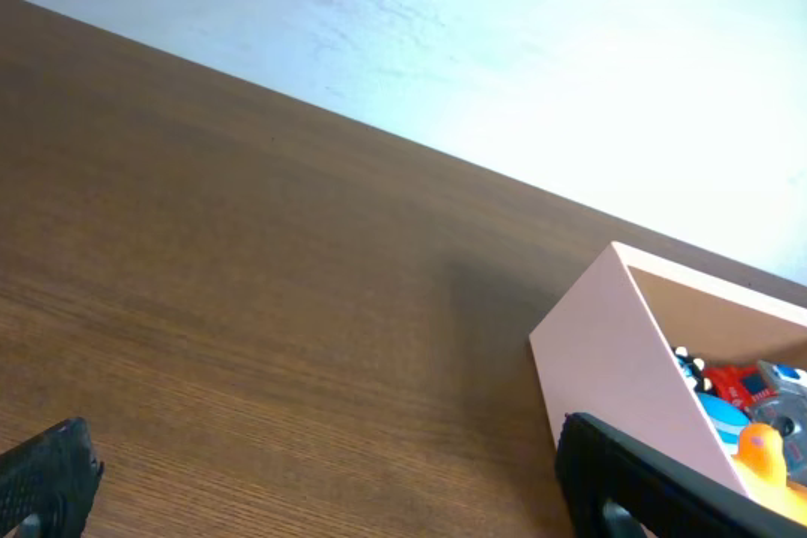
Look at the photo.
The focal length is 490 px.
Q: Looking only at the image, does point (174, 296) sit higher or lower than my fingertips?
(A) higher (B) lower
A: (A) higher
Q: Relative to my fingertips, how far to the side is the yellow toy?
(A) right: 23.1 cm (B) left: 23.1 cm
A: (A) right: 23.1 cm
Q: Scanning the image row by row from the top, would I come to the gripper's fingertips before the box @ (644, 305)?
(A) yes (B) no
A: (B) no
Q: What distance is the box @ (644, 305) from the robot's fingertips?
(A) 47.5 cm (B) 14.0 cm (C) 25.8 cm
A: (C) 25.8 cm
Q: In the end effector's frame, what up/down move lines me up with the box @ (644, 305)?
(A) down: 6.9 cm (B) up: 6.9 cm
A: (A) down: 6.9 cm
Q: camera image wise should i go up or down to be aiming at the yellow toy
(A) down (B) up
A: (A) down
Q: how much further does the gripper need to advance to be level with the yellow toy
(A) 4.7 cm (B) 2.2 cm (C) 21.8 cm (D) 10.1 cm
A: (D) 10.1 cm
